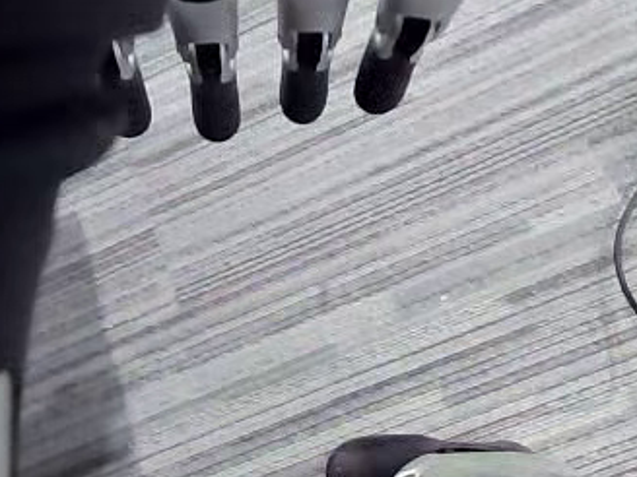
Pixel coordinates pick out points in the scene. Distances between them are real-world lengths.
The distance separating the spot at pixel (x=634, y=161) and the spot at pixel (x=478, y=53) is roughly 8in.
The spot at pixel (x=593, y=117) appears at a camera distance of 26in.
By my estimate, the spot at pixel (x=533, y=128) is 26in from the camera.
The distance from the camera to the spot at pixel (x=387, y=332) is 24in.
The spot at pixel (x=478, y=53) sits 27in from the camera.
